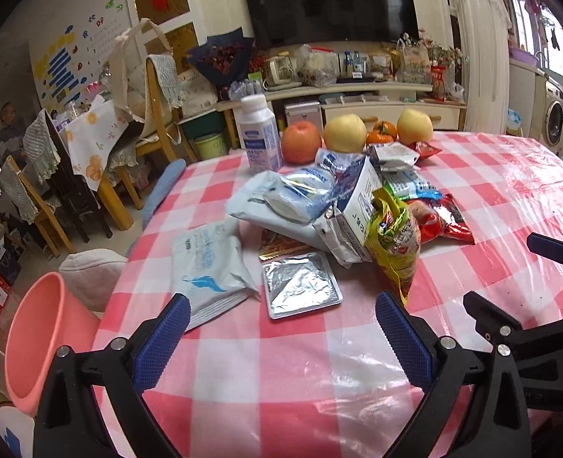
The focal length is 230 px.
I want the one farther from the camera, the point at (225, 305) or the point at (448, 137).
point at (448, 137)
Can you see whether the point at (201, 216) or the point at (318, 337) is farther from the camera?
point at (201, 216)
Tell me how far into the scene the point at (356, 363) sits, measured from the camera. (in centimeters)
14.2
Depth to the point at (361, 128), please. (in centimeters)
34.8
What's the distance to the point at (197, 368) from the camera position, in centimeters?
15.6
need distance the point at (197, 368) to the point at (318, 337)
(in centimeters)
10.4
